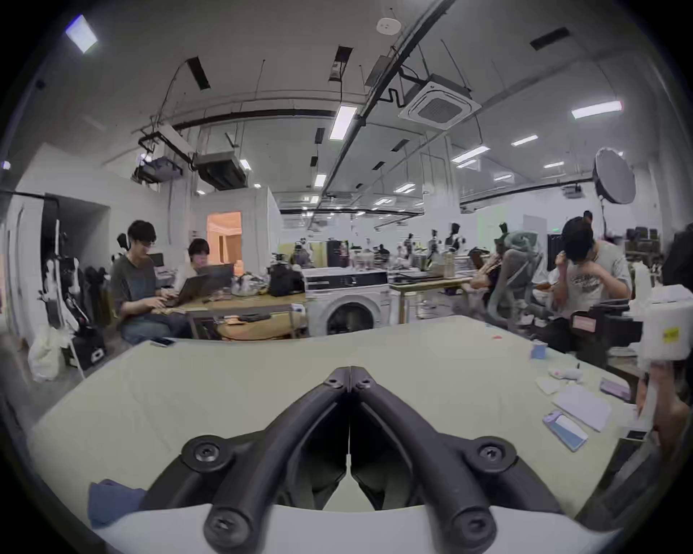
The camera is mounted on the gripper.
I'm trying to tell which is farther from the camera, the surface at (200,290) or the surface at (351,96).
The surface at (351,96).
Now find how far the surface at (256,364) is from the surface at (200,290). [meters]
0.87 metres.
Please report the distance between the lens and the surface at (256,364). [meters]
0.73 metres.
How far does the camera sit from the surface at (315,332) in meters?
1.35 metres.
